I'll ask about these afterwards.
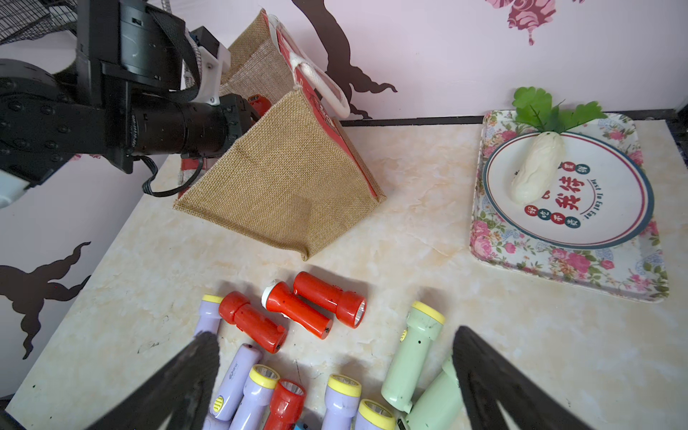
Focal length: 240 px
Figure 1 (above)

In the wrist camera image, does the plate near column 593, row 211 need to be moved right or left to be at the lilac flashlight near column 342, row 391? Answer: left
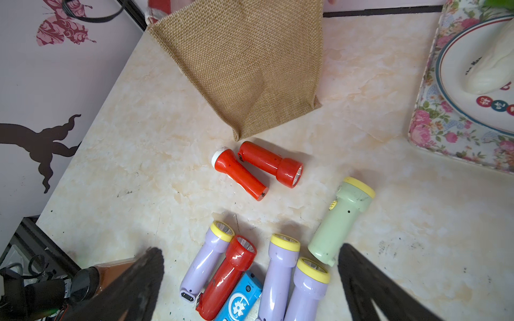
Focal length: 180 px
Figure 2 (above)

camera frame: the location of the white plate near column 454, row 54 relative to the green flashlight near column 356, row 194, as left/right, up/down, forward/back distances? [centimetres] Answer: right by 18.7; up by 20.9; forward by 4.0
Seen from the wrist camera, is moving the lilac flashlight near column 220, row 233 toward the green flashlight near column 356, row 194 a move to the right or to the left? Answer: right
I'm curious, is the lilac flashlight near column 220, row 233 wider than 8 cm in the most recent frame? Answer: no
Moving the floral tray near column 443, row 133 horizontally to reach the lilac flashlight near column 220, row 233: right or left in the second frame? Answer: left
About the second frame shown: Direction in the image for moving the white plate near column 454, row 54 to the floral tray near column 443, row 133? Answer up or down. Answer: down
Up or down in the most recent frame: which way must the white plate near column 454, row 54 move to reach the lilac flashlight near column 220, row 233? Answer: down
